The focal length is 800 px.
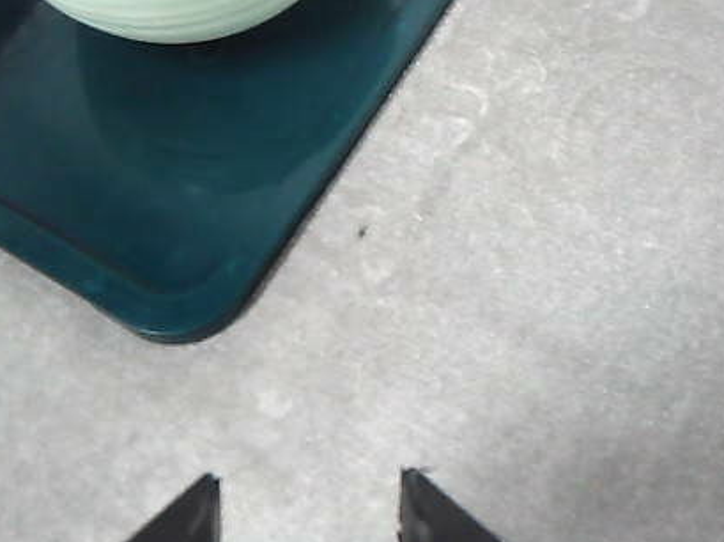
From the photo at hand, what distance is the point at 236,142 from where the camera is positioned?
0.848ft

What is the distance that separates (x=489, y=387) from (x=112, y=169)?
13.8 cm

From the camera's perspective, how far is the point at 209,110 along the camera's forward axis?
264 mm

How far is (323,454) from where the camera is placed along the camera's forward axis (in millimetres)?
223

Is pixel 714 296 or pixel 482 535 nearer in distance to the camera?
pixel 482 535

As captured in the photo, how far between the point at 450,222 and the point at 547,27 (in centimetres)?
7.6

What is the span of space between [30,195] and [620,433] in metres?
0.193

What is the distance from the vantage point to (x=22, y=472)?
22.5 centimetres

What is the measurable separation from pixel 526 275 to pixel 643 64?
81 mm

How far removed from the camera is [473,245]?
9.60 inches

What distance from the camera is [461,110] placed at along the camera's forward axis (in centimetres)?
26.1

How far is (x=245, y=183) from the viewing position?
252 mm

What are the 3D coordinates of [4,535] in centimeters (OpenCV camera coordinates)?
(-10.1, 7.5, 21.8)

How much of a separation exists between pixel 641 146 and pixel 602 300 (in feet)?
0.170

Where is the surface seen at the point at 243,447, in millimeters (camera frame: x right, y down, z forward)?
(-34, 50, 224)

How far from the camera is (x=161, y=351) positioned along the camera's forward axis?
0.775ft

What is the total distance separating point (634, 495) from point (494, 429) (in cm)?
3.9

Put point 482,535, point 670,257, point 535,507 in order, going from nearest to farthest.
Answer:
point 482,535, point 535,507, point 670,257

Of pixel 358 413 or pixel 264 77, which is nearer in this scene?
pixel 358 413

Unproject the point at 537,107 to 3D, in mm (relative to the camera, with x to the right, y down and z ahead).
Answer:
(55, -51, 260)

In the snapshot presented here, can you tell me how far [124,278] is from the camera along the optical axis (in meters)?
0.241

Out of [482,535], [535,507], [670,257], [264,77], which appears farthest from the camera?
[264,77]

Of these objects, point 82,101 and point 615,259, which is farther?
point 82,101
